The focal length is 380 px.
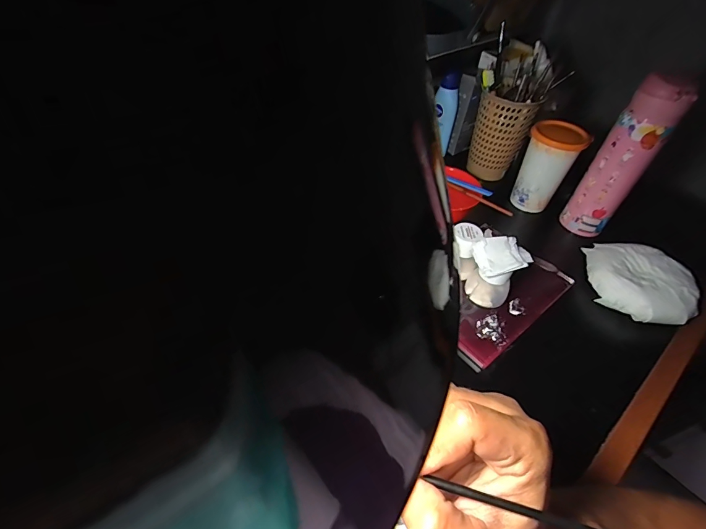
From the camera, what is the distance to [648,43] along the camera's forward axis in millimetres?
785

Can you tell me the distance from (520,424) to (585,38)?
1150 mm

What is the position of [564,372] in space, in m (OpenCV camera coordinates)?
(0.311, 0.159, 0.555)

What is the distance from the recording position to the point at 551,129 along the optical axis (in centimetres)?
54.5

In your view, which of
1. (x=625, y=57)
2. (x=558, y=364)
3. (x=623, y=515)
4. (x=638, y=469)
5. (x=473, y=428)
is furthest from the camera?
(x=638, y=469)

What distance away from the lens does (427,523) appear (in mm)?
169

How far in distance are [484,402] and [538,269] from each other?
35.8 cm

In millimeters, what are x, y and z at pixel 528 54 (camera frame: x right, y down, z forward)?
(298, -356, 639)

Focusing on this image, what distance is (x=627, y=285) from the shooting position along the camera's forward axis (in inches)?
18.01

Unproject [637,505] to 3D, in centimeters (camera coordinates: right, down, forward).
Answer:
(20.8, 17.6, 27.5)

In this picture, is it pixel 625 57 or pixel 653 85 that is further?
pixel 625 57

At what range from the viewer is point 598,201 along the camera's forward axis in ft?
1.758

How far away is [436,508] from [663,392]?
374 mm

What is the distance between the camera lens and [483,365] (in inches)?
16.23

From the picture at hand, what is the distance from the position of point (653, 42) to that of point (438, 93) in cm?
51.0

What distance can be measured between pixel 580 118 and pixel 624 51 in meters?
0.267

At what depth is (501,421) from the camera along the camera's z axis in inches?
7.35

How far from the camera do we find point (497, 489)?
192mm

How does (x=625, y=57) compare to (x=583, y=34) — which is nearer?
(x=625, y=57)

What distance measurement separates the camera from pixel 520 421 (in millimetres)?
195

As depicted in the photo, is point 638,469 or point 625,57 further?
point 638,469

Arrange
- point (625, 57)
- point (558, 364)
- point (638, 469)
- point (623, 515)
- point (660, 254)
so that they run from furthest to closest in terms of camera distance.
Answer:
point (638, 469) > point (625, 57) > point (558, 364) > point (660, 254) > point (623, 515)

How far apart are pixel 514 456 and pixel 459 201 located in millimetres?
404
